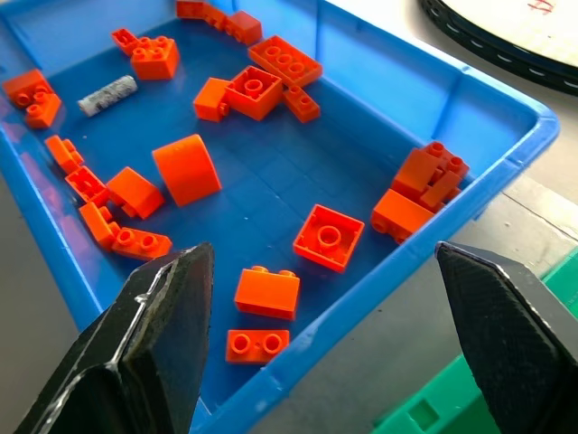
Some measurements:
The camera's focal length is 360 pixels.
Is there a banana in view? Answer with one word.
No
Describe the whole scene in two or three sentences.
A blue plastic bin holds a scattering of orange toy building bricks and one small grey cylinder. Two dark gripper fingers reach in from the lower part of the view. Part of a green object is at the lower right, and a round white item with a black rim is at the upper right.
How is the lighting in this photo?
Bright, with some glare
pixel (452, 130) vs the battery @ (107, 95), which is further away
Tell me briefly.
The battery @ (107, 95).
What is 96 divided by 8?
It is 12
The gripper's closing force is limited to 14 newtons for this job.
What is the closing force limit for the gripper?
The closing force limit is 14 newtons.
